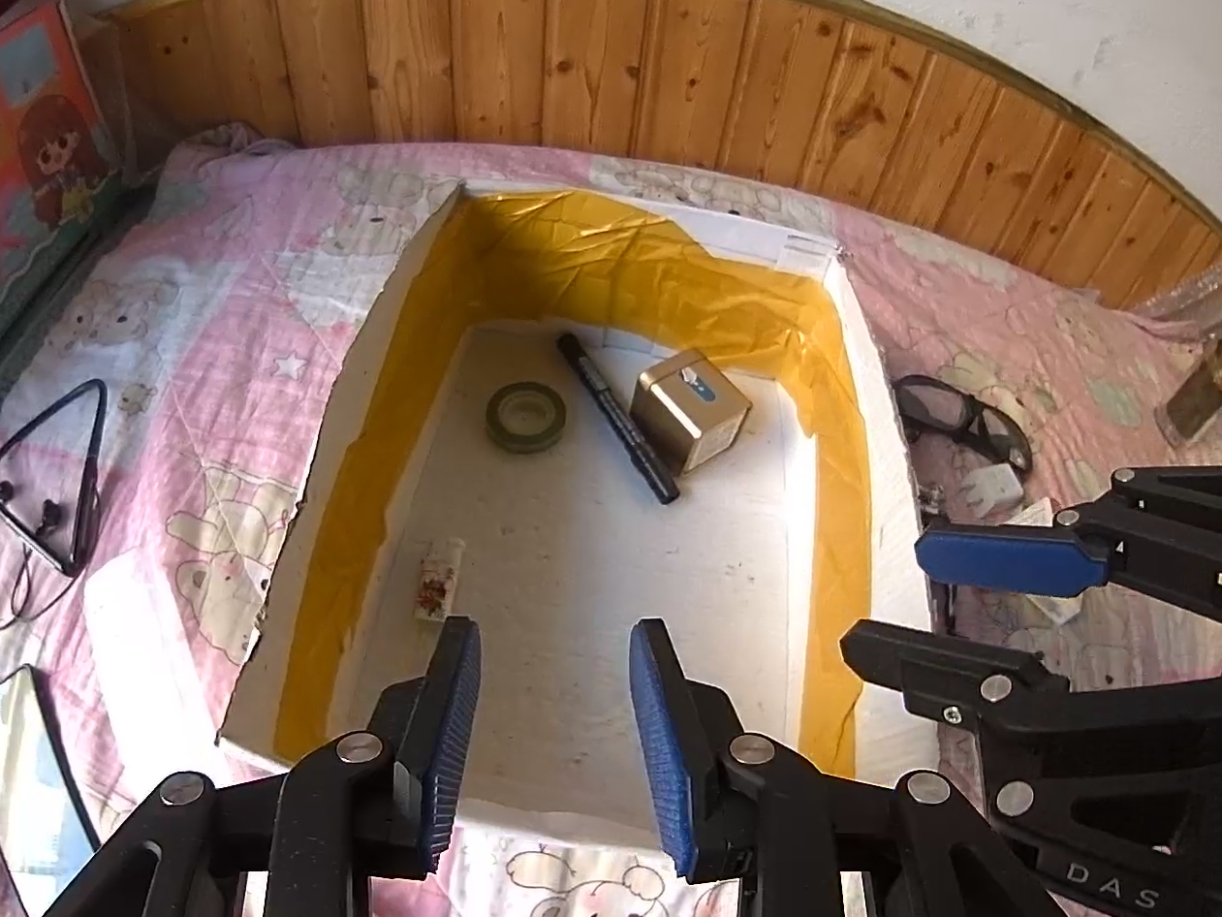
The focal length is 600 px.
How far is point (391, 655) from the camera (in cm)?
27.7
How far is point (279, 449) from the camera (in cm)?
34.3
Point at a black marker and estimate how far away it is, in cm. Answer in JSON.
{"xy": [617, 417], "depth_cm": 34.7}
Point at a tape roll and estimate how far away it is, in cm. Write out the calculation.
Location: (525, 417)
Endpoints: (485, 422), (566, 413)
Size in pixels = √((566 − 485)² + (422 − 413)²) = 81 px
Actual size ≈ 4.8 cm
Distance from the camera = focal length × actual size / size in pixels = 600 × 4.8 / 81 = 35.6 cm
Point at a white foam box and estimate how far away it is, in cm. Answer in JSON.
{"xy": [344, 419], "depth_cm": 23.0}
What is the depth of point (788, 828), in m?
0.06
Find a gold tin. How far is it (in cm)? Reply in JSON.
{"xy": [691, 411], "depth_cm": 31.1}
